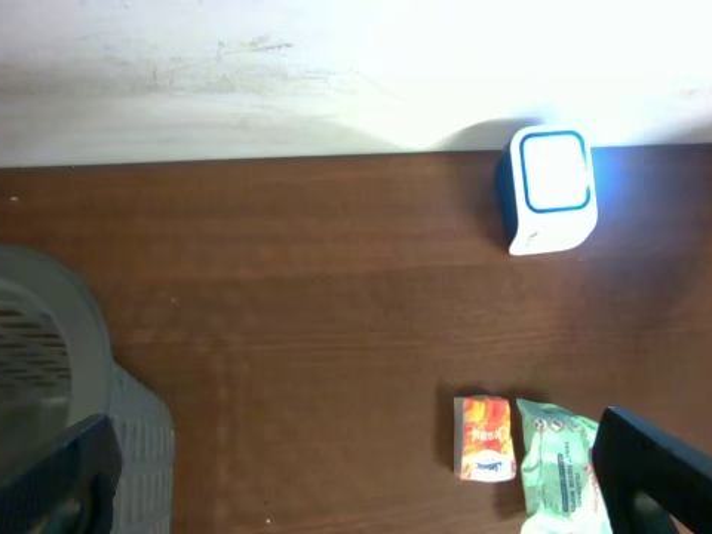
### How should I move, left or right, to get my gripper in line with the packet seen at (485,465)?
right

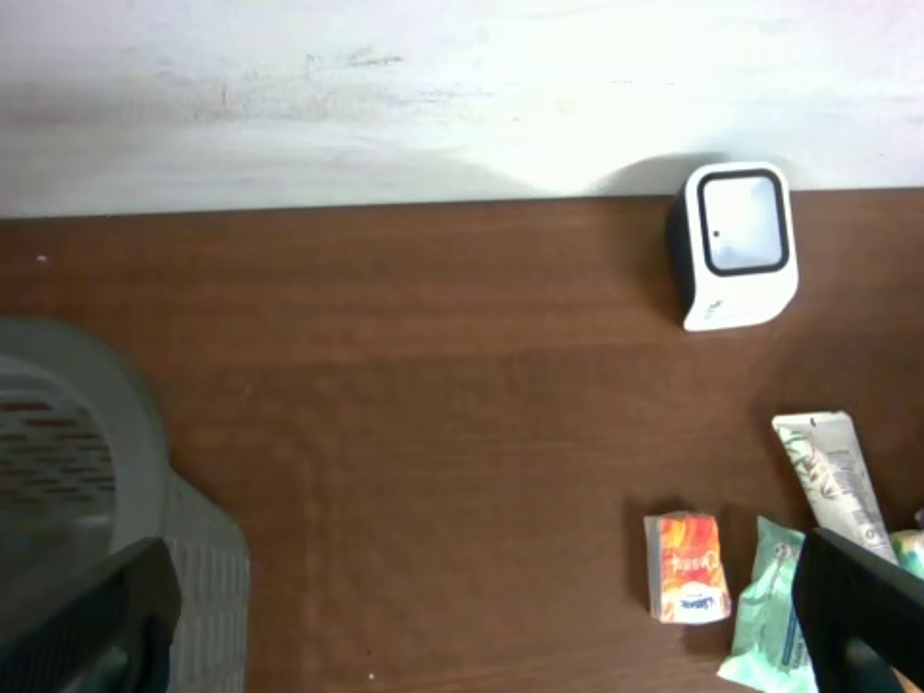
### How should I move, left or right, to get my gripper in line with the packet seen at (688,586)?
right

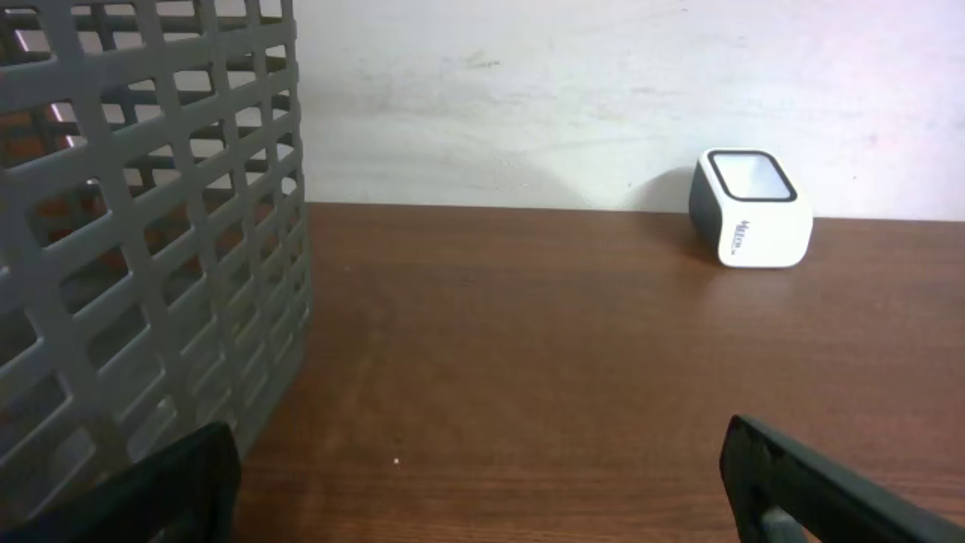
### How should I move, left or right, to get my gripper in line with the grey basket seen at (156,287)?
left

